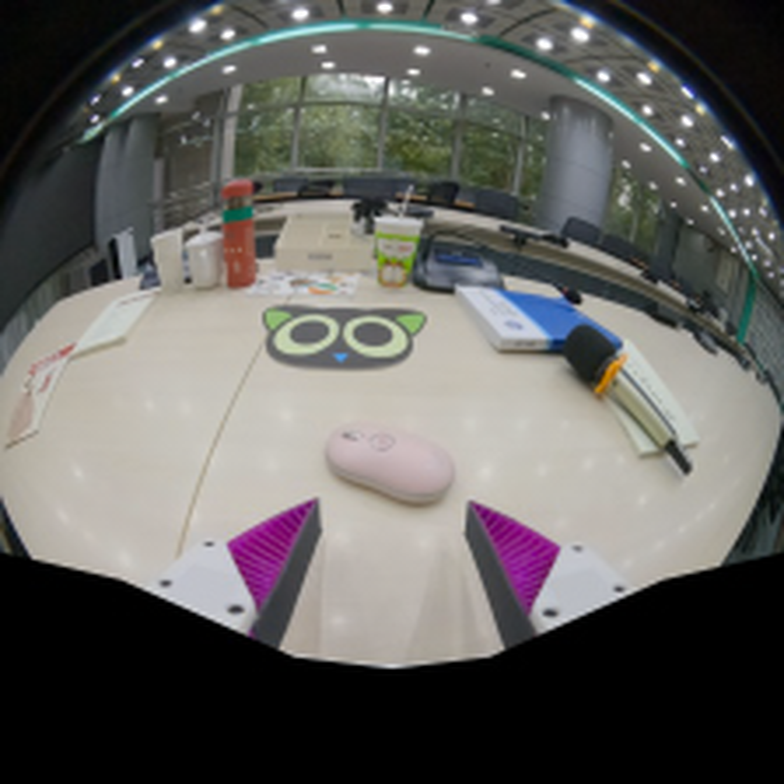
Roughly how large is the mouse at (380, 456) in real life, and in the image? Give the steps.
Actual size ≈ 10.3 cm
Edges: (330, 435), (449, 485)
Size in the image = √((449 − 330)² + (485 − 435)²) = 129 px
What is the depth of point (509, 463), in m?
0.27
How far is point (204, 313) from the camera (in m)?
0.45
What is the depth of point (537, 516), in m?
0.22
